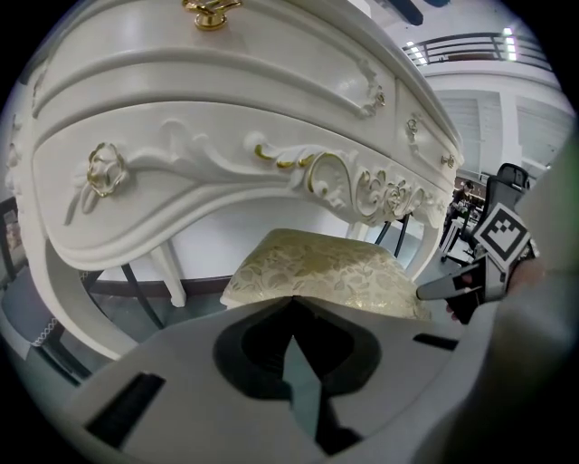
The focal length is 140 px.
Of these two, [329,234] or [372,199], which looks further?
[329,234]

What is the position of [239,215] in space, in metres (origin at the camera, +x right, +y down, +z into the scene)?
(-0.196, -0.066, 0.508)

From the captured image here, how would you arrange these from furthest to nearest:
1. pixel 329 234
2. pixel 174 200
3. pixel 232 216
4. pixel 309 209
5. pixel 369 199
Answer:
pixel 329 234, pixel 309 209, pixel 232 216, pixel 369 199, pixel 174 200

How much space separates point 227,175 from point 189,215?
3.5cm

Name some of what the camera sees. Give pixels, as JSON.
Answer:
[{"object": "cushion", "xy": [317, 268]}]

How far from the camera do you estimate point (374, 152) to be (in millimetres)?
111

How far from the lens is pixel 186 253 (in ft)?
1.617

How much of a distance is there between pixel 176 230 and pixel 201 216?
2.0cm

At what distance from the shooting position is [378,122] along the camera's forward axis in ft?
0.326

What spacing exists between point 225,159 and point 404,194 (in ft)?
0.706

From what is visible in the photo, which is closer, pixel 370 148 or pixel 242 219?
pixel 370 148

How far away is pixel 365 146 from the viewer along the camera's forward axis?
104 mm

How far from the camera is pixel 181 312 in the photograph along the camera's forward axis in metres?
0.491

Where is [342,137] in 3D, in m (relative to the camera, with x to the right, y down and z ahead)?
(0.042, -0.076, 0.092)

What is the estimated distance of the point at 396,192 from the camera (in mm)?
144

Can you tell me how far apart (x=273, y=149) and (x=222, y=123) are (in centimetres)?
3.4

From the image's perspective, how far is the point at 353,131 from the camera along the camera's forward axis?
3.69 inches

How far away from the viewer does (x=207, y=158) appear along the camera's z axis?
6.1 cm
